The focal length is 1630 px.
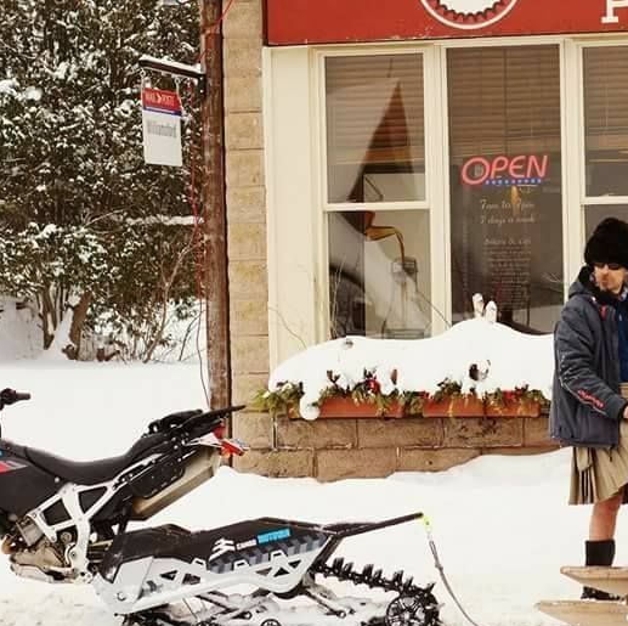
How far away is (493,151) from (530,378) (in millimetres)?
1608

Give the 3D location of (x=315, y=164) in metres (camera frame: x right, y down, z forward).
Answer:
(0.01, -1.00, 10.98)

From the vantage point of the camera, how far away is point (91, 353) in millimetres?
24024

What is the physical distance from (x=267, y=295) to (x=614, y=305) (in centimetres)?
363

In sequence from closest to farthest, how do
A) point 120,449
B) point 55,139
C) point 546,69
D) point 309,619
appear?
point 309,619
point 546,69
point 120,449
point 55,139

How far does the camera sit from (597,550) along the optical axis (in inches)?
306

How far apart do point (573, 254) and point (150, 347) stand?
44.9 ft

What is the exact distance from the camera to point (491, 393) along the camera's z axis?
10.4 m

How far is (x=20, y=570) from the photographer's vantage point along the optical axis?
7337 mm

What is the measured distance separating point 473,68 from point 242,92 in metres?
1.55

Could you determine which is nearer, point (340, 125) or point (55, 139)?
point (340, 125)

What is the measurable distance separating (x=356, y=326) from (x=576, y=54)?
233cm

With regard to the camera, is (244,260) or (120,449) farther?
(120,449)

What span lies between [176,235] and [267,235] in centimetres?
1228

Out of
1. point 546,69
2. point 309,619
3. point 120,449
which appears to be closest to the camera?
point 309,619

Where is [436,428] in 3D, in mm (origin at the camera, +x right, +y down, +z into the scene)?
(804, 755, 10706)

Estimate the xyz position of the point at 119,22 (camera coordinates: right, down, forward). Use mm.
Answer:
(-2707, -4044, 22751)

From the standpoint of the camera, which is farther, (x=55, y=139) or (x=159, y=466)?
(x=55, y=139)

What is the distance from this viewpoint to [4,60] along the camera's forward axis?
22.9 m

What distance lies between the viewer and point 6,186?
22654mm

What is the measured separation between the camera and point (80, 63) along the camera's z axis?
74.4ft

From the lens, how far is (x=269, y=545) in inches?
280

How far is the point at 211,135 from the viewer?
36.5ft
